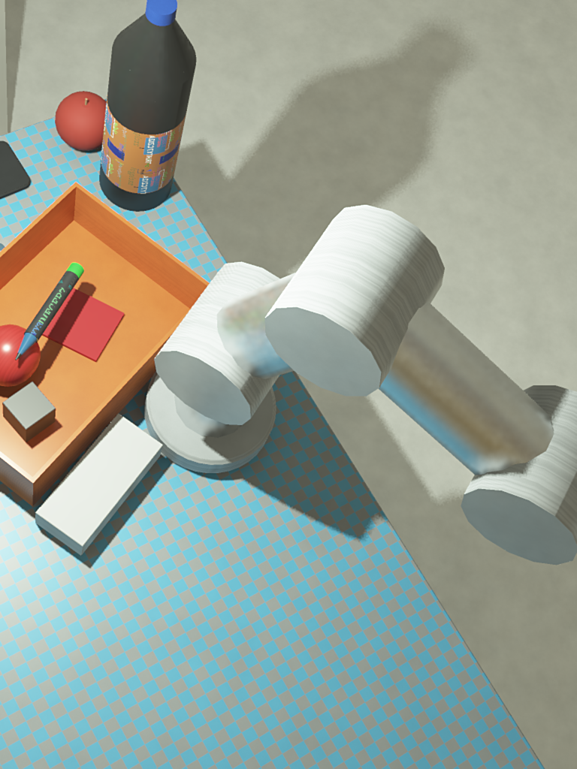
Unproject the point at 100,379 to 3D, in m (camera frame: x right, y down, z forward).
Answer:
(-0.210, -0.005, 1.312)

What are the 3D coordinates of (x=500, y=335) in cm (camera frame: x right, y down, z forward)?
(39.0, -9.0, 216.4)

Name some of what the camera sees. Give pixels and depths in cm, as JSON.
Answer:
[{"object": "marker", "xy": [50, 307], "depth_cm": 125.7}, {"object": "block", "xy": [28, 411], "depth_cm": 123.9}]

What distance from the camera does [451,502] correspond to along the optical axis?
2.007 meters

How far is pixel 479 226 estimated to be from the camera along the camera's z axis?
7.400 feet

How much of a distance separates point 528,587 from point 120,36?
3.876ft

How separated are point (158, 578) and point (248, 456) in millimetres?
162

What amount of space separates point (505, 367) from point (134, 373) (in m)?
1.052

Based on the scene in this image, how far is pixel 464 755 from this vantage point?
1.225 metres

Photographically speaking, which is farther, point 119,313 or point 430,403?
point 119,313

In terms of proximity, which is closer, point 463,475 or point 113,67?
point 113,67

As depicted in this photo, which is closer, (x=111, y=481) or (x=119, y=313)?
(x=111, y=481)

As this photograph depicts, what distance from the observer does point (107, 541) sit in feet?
4.075

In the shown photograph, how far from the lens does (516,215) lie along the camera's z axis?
2.284 metres

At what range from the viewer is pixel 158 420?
127.2cm

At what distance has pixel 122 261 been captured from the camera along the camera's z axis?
54.29 inches

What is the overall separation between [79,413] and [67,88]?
1090 millimetres

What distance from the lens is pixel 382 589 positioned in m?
1.281
